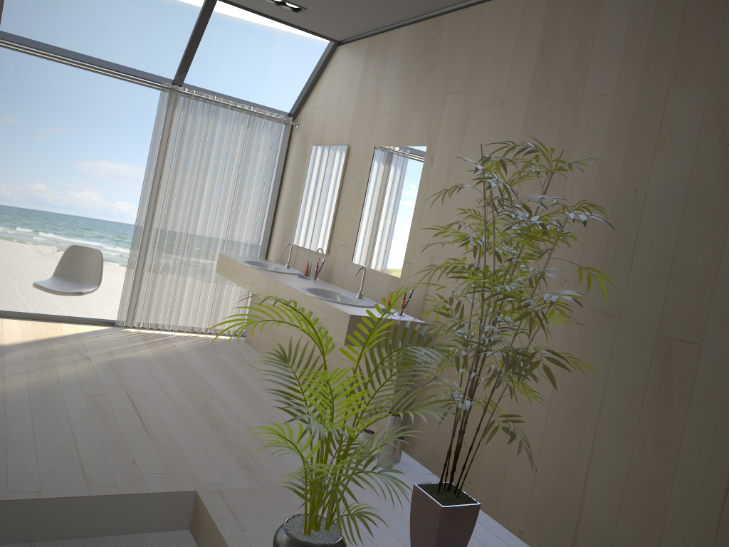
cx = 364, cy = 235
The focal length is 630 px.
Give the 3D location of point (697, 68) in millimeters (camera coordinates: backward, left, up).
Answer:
(-2530, -1336, 670)

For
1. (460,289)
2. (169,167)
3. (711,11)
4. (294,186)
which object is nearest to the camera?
(711,11)

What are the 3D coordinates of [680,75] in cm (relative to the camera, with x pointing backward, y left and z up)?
(-259, -130, 66)

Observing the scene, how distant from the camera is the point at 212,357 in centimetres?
500

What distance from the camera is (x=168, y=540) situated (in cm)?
263

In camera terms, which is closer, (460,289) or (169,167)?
(460,289)

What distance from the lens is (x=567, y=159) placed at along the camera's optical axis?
3029 mm

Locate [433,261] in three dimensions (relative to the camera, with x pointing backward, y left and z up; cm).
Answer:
(-379, -41, -16)

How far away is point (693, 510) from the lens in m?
2.27

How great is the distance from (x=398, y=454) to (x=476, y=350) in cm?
138

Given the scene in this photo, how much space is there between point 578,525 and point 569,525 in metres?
0.05

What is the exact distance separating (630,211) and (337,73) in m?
3.22

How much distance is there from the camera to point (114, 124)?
1459 cm

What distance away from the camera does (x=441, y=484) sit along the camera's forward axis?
2.54m

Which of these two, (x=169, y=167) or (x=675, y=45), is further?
(x=169, y=167)

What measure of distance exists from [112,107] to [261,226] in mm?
10420

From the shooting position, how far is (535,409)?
9.69 feet

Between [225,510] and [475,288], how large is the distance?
1.40 m

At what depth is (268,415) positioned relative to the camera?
12.8 ft

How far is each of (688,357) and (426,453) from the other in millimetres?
1671

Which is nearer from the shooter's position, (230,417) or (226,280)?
(230,417)

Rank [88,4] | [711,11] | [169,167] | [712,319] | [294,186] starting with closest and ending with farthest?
[712,319] < [711,11] < [169,167] < [294,186] < [88,4]

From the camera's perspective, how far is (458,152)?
3.75 meters
